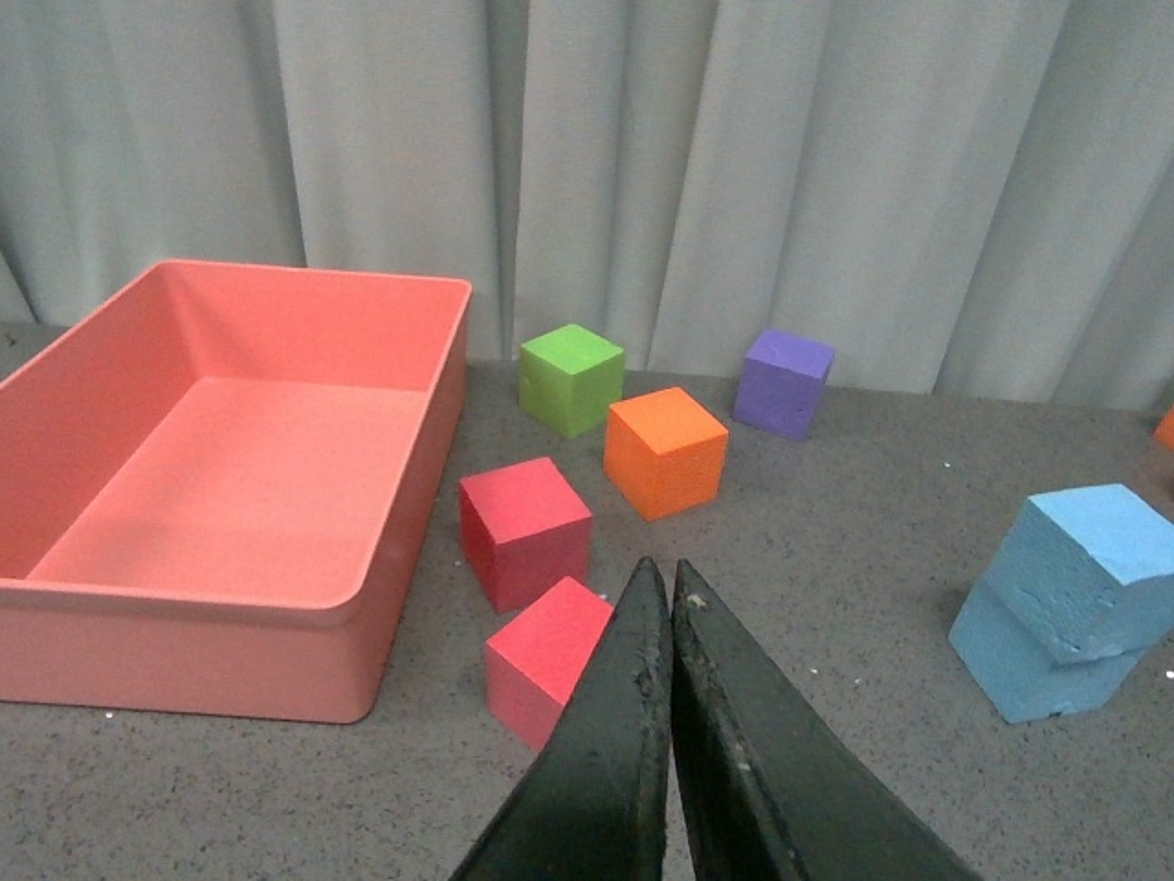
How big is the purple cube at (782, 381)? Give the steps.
True span: about 8.0 cm
Endpoints: (768, 429), (796, 336)
Span in pixels = sqrt((796 - 768)^2 + (429 - 336)^2) = 97 px
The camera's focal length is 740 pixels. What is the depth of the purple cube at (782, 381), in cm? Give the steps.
Distance = focal length * true span / span in pixels = 740 * 8.0 / 97 = 61.0 cm
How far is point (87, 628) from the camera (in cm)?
31.6
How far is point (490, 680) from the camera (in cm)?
36.0
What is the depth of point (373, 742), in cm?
36.1
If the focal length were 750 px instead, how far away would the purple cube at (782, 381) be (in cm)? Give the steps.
Distance = focal length * true span / span in pixels = 750 * 8.0 / 97 = 61.9 cm
